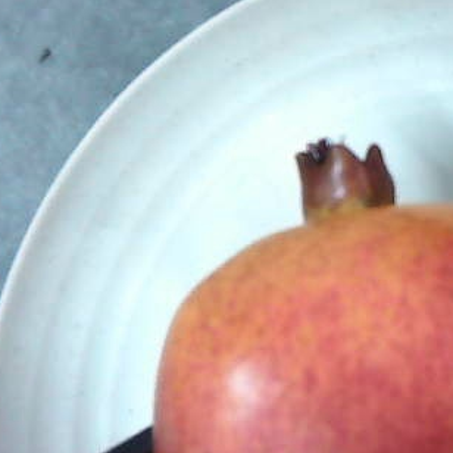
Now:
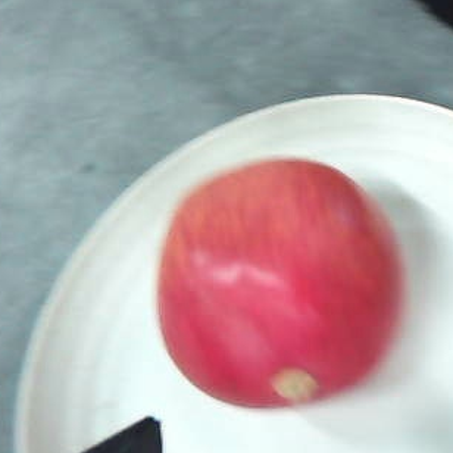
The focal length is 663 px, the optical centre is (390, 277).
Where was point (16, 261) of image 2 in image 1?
out of view
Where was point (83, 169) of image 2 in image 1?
[39, 58]
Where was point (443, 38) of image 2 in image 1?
out of view
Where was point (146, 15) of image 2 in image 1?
out of view
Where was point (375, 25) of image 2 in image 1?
out of view
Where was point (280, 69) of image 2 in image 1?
out of view
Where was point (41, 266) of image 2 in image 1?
out of view
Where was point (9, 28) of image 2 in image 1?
out of view
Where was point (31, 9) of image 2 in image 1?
out of view
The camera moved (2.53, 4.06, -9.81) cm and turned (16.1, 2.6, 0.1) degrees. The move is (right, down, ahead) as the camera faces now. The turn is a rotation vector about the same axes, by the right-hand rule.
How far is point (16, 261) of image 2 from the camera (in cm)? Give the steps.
In image 1: out of view, so can't triangulate
Depth by eye ≈ 28.7 cm
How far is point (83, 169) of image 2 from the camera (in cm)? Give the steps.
In image 1: (39, 58)
Lens distortion: small
With the camera's turn undone = (39, 58) rotated by (-16.1, -2.6, -0.1) degrees = (18, 250)
Disparity in y = 250 − 169 = 81 px
Pixels from centre = 250 − 277 = -27 px
Depth = (focal length × move down − pixels from centre × move ahead) ÷ disparity = (663 × 4.06 − (-27) × (-9.81)) ÷ 81 = (2691.78 − 264.87) ÷ 81 = 2426.91 ÷ 81 = 30.0 cm
